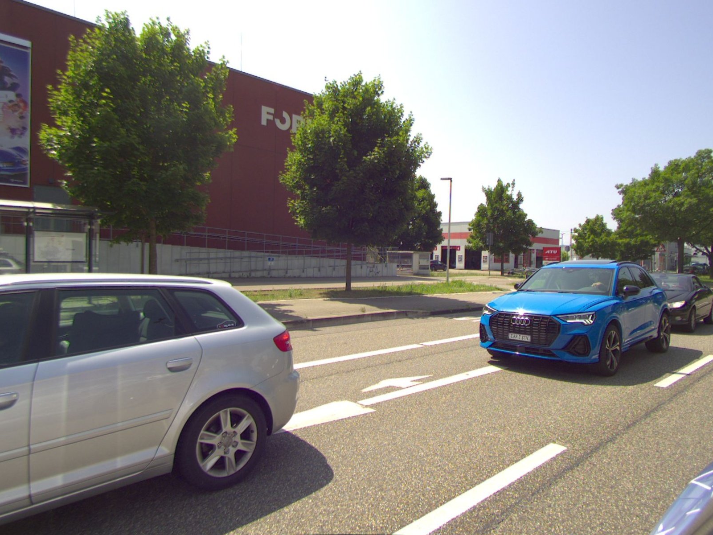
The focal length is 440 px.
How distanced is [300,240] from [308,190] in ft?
47.4

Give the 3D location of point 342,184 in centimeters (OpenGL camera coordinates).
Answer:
(-47, 271, -1494)

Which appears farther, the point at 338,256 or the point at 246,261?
the point at 338,256

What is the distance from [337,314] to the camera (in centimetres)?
1143

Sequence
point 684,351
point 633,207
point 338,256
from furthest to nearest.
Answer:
point 633,207
point 338,256
point 684,351

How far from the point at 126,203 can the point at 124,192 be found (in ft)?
4.38

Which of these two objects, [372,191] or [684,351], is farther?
[372,191]

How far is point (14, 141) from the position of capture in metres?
19.6

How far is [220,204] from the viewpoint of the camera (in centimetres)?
2616

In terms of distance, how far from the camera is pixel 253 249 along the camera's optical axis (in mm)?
27725

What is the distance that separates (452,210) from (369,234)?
8.65 m

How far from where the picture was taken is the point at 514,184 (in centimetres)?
3906

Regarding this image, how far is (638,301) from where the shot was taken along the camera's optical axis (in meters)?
6.95

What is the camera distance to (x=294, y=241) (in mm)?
29803

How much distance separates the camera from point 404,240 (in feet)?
136

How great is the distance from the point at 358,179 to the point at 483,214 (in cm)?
2797

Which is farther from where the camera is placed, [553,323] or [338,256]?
[338,256]

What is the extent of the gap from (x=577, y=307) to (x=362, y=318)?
6.53 meters

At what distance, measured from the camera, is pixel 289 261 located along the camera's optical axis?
27.6m

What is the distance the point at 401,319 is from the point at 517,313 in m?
6.00

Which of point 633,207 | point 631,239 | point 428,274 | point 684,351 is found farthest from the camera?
point 631,239

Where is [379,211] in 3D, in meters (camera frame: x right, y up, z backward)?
(0.86, 2.01, -16.40)

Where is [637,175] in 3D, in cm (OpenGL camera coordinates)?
(2498, 784, -3959)
